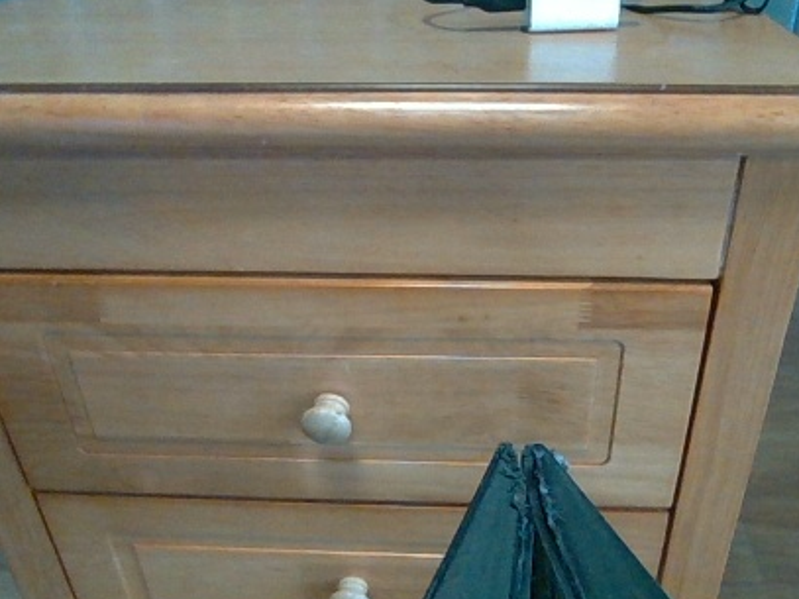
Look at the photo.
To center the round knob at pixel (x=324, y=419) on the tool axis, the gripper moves 6.6 centimeters to the left and 18.2 centimeters down.
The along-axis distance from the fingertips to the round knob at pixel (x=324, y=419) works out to 22.9 centimeters.
